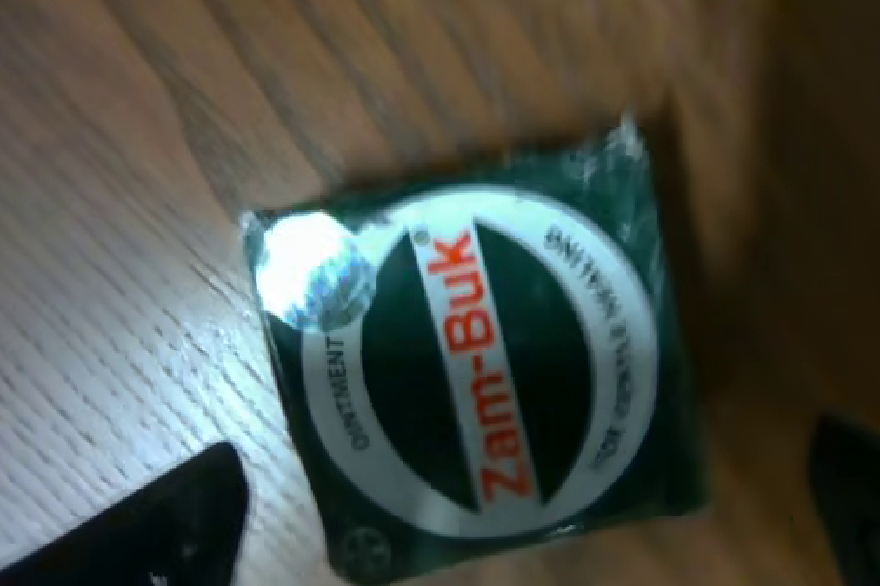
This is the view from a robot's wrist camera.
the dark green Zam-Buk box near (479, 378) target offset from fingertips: 0 cm to the left, then 2 cm up, then 0 cm back
